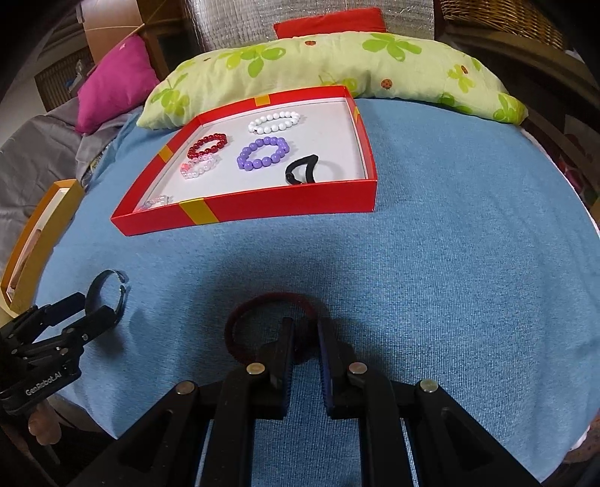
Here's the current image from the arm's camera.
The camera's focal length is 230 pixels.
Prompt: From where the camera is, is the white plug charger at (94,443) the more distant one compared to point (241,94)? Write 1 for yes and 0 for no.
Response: The camera can't see the white plug charger from here.

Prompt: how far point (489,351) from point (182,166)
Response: 34.2 centimetres.

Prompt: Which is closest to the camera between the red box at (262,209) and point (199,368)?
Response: Point (199,368).

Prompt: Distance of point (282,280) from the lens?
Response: 14.4 centimetres.

